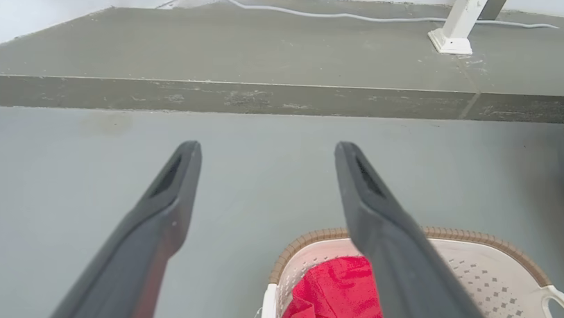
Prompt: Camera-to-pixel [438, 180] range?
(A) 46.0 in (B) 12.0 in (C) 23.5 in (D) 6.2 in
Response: (C) 23.5 in

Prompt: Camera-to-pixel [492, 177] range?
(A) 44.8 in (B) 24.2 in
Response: (B) 24.2 in

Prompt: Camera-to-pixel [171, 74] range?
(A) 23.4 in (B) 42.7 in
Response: (A) 23.4 in

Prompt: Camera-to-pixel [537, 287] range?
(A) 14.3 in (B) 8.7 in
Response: (A) 14.3 in

